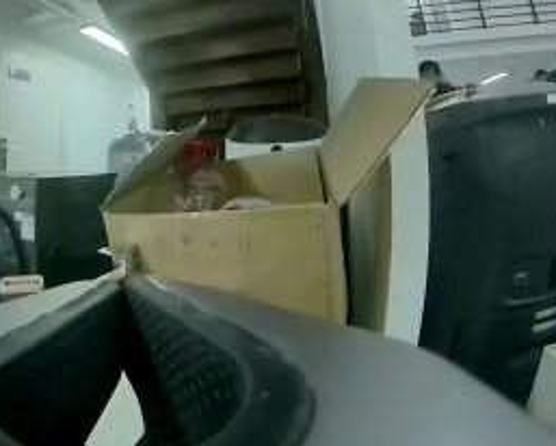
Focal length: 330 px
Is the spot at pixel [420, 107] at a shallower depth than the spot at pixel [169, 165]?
yes
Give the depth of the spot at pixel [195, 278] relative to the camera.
about 72.5 cm
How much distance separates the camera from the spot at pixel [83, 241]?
about 130.6 cm
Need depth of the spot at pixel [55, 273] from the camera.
about 115.1 cm
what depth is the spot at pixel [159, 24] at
about 184.1 cm
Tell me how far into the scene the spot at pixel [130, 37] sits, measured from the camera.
about 186.4 cm
